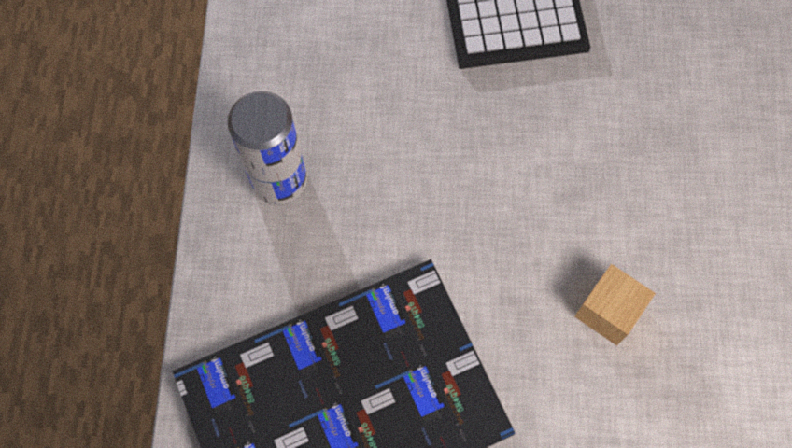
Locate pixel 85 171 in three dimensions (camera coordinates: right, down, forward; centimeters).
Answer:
(-60.8, -10.3, 184.3)

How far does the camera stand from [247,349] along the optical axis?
0.817 m

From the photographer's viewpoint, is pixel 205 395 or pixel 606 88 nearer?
pixel 205 395

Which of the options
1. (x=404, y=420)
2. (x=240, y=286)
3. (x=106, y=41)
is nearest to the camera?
(x=404, y=420)

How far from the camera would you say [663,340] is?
0.835 metres

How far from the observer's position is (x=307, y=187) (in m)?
0.886

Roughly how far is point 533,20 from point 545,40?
0.083ft

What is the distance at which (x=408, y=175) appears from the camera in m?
0.890

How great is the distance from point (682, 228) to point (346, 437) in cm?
36.2

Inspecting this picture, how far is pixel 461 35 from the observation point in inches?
36.36

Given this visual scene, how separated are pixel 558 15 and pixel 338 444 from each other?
0.465 m

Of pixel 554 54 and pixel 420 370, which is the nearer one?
pixel 420 370

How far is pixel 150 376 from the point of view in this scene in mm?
1707

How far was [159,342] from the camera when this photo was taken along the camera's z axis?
1728 millimetres

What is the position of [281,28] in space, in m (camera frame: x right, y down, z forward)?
(-0.115, -0.196, 0.944)

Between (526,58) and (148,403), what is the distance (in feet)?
3.521

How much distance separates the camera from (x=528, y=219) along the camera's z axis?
34.40 inches
